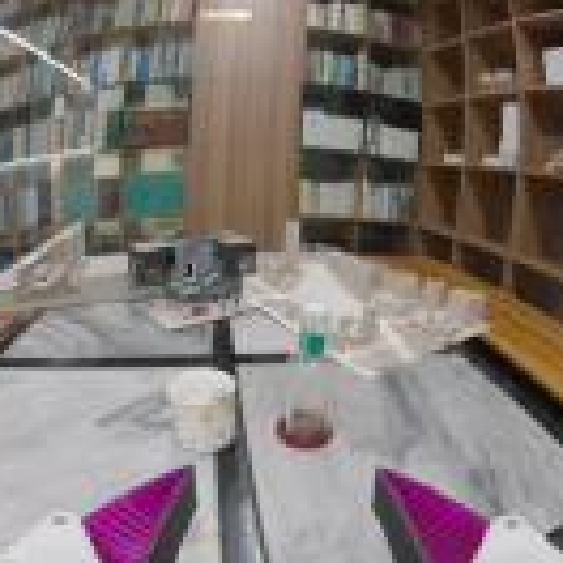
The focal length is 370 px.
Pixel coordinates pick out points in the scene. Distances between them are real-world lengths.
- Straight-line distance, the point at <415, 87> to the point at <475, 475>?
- 112.2 in
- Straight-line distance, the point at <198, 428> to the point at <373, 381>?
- 14.7 in
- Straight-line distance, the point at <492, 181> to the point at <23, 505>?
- 110.1 in
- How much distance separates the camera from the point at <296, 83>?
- 92.2 in
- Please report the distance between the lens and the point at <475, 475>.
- 17.2 in
